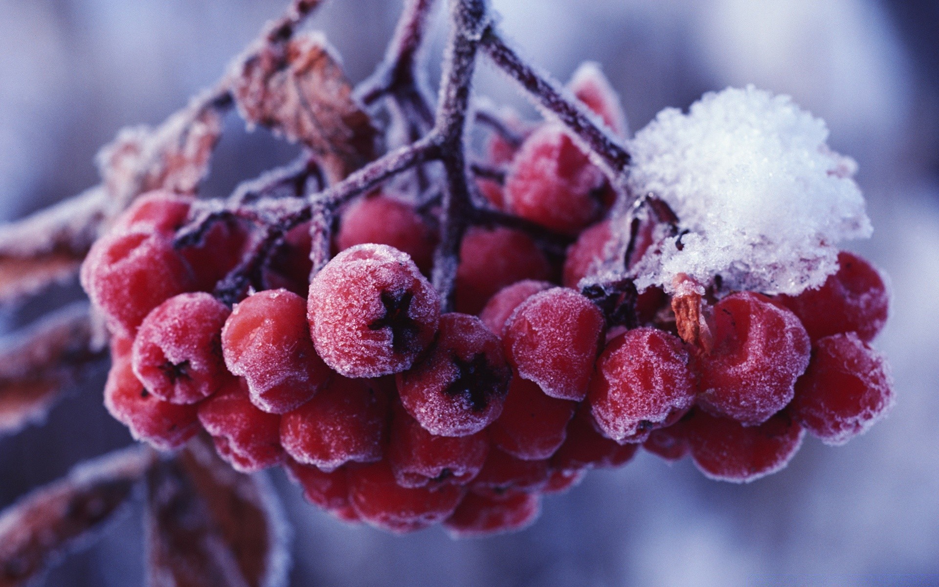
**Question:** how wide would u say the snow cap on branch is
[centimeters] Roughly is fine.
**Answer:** 2 centimetres

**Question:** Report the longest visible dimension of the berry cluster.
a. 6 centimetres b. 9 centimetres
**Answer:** a

